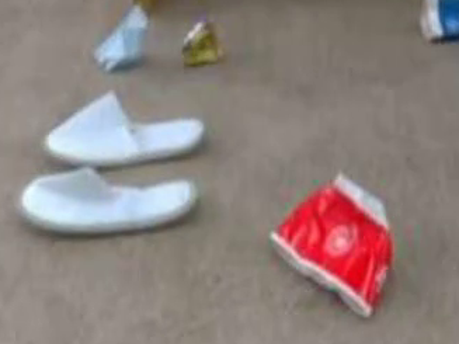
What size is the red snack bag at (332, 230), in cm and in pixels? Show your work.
Actual size: about 13.0 cm
Endpoints: (298, 206), (388, 271)
Apparent size = sqrt((388 - 298)^2 + (271 - 206)^2) = 111 px
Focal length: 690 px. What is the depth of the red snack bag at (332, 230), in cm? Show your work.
Depth = focal length * actual size / apparent size = 690 * 13.0 / 111 = 80.8 cm
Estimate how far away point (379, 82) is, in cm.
123.7
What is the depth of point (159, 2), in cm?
163.7
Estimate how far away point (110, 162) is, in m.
1.061
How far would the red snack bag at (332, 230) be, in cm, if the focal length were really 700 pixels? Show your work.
Depth = focal length * actual size / apparent size = 700 * 13.0 / 111 = 82.0 cm
